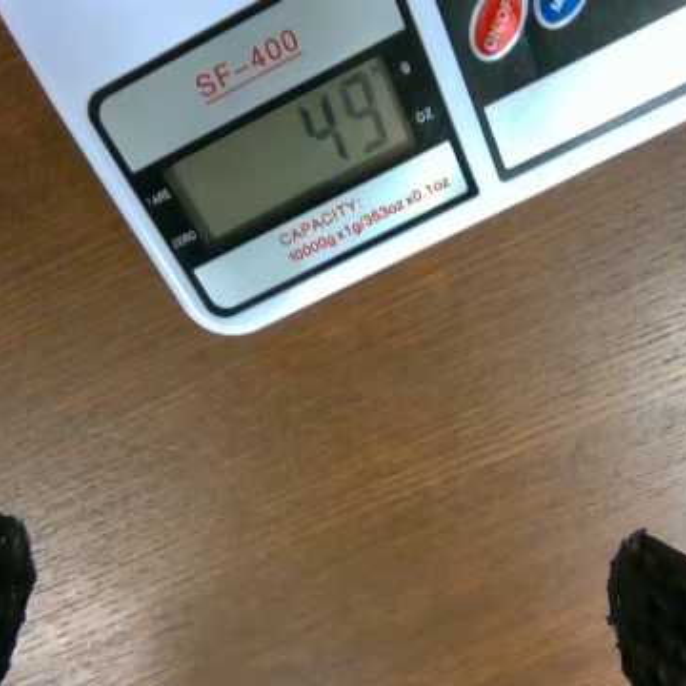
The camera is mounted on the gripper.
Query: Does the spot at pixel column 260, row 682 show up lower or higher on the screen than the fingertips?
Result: lower
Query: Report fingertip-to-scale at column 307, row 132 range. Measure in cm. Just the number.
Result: 8.8
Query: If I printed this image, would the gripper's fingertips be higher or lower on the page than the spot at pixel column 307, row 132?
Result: lower
